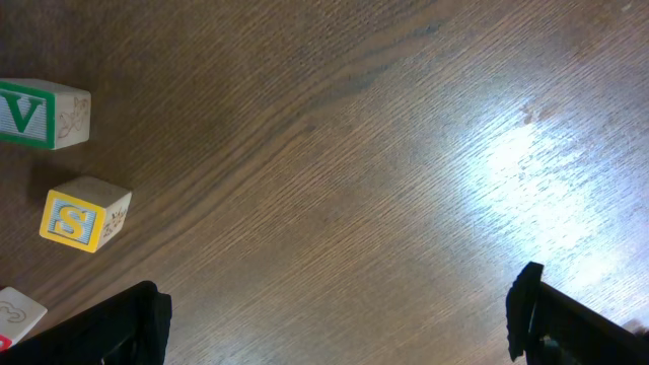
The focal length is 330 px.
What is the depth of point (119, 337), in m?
0.07
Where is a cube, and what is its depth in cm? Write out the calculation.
Position in the image: (86, 206)
Opposite edges: (73, 247), (95, 178)
Size in pixels = √((95 - 73)² + (247 - 178)²) = 72 px
Real size ≈ 4.2 cm
Distance = focal length · real size / size in pixels = 330 · 4.2 / 72 = 19.2 cm
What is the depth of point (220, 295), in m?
0.24
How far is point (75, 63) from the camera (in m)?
0.19
